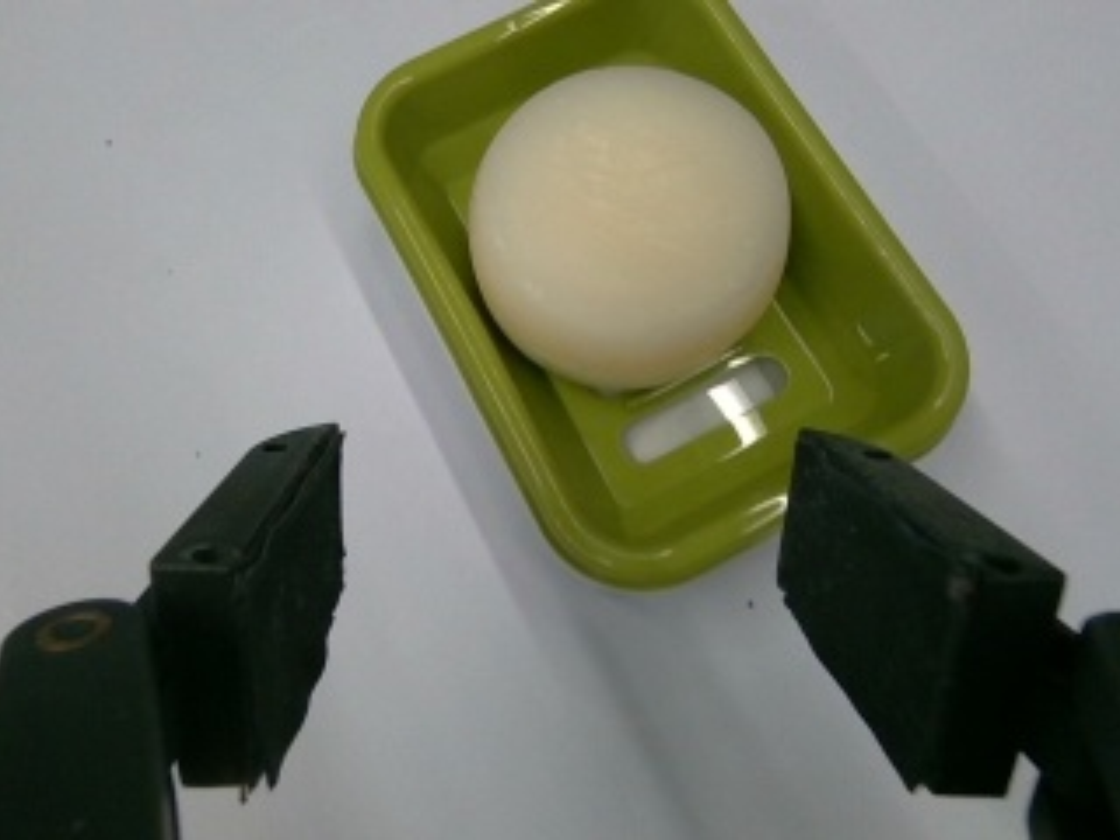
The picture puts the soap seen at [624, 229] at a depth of 15 centimetres.
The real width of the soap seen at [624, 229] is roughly 6 centimetres.
